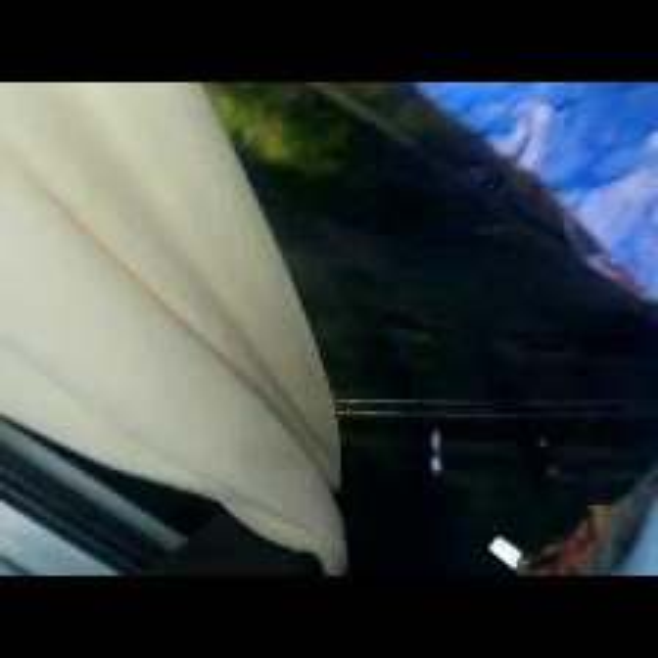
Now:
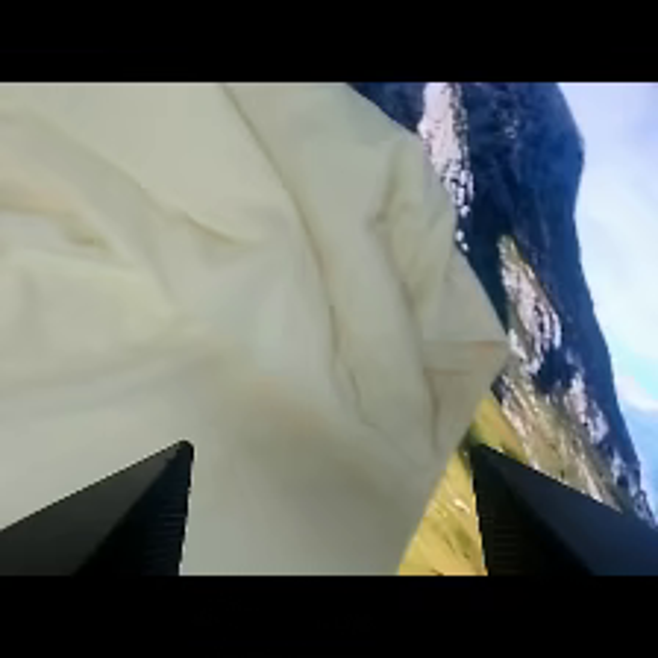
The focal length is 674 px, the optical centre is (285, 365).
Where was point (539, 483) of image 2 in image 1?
on the gripper
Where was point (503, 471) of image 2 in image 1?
on the gripper
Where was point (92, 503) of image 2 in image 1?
on the gripper
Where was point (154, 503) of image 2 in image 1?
on the gripper
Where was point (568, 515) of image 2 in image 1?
on the gripper
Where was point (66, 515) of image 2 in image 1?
on the gripper
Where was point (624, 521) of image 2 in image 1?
on the gripper
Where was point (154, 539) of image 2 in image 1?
on the gripper
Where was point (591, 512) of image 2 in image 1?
on the gripper
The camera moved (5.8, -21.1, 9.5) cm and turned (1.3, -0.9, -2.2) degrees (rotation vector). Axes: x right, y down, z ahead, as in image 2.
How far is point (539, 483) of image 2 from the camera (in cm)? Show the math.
Match in image 1: it moves with the camera, so can't triangulate
Depth ≈ 13.7 cm
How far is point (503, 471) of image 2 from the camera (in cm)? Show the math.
Match in image 1: it moves with the camera, so can't triangulate
Depth ≈ 14.4 cm
